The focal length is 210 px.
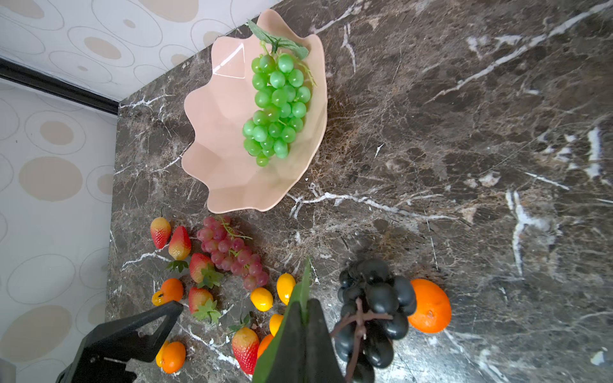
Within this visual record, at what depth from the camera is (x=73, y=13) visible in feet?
1.267

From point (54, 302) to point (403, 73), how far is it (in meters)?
0.864

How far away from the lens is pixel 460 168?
221 mm

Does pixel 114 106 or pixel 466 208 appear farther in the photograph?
pixel 114 106

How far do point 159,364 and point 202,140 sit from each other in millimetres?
380

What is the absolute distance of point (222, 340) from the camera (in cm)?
35.2

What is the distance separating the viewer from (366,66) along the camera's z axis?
27.7cm

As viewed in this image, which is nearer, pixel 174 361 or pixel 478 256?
pixel 478 256

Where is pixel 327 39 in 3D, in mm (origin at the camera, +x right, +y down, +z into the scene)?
(30, -202, 309)

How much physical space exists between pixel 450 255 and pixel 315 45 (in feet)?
0.829

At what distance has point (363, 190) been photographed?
0.869ft

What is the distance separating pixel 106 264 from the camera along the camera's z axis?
2.002ft

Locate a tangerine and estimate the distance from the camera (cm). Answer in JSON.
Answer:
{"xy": [429, 306], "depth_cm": 19.7}

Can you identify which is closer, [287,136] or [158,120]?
[287,136]

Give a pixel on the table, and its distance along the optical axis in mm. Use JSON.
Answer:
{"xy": [464, 133], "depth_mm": 221}

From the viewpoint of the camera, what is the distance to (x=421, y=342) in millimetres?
223

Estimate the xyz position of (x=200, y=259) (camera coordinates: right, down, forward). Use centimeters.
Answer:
(-17.7, 11.0, 35.9)

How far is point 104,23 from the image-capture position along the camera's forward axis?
40.7 cm

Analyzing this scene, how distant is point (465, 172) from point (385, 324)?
16.3 centimetres
